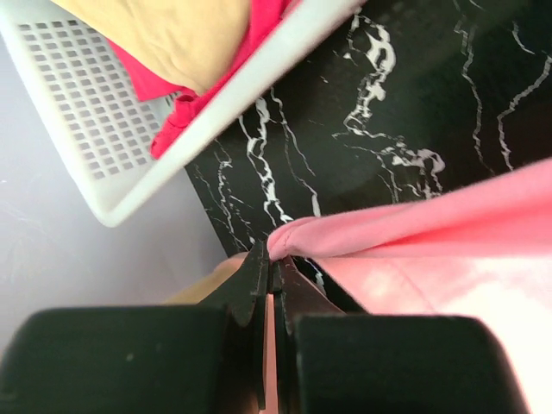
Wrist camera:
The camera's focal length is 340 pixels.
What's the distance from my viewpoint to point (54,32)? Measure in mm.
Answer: Approximately 323 mm.
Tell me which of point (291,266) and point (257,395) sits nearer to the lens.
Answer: Point (257,395).
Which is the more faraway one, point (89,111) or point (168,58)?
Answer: Point (89,111).
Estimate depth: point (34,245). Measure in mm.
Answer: Approximately 304 mm.
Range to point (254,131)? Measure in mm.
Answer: Approximately 290 mm.
